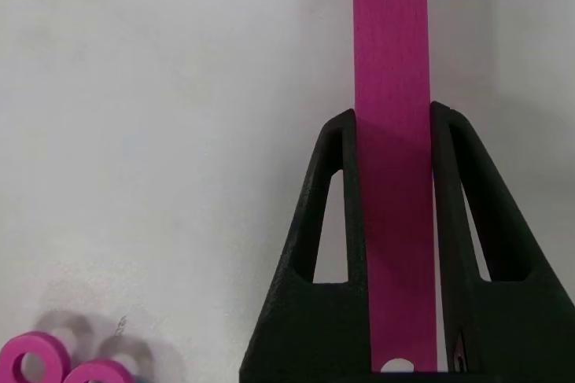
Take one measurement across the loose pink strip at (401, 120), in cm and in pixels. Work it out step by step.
True span: about 1.8 cm
Edges: (356, 122), (430, 120)
Span in the image = sqrt((430 - 356)^2 + (122 - 120)^2) = 74 px
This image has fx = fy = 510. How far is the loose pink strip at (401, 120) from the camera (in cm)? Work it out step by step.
Depth = focal length * true span / span in the image = 510 * 1.8 / 74 = 12.4 cm
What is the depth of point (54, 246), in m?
0.153
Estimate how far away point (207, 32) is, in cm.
15.5
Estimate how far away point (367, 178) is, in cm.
12.6
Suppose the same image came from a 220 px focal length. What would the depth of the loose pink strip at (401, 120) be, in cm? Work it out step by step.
Depth = focal length * true span / span in the image = 220 * 1.8 / 74 = 5.4 cm
